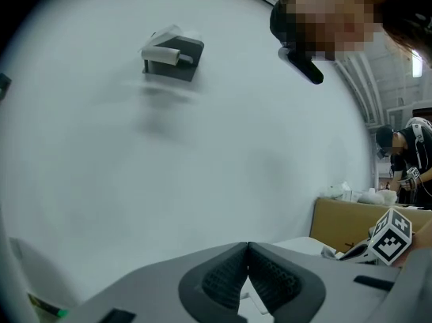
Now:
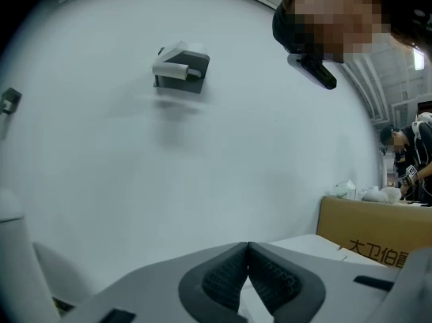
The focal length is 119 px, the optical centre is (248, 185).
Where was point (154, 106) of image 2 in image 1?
[143, 92]
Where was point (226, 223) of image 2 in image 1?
[215, 223]
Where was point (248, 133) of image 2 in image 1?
[242, 127]
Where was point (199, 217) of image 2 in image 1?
[185, 216]
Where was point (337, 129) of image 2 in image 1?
[333, 130]
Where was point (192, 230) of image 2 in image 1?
[177, 230]
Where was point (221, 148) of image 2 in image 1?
[212, 141]
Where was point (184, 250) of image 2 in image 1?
[169, 252]
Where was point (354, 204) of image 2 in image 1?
[350, 206]
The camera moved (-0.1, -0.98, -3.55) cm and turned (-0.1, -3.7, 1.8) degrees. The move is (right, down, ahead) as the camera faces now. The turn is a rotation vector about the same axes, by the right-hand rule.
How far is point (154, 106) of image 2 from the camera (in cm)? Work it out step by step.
Match in image 1: (143, 92)
Lens distortion: too large to triangulate
Depth ≈ 29.8 cm
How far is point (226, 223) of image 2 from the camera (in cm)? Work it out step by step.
Match in image 1: (215, 223)
Lens distortion: small
Without the rotation = (215, 223) rotated by (0.1, 3.7, -1.8) degrees = (224, 223)
Disparity in x = 224 - 226 = -2 px, too small to triangulate
Depth ≈ 43.2 cm
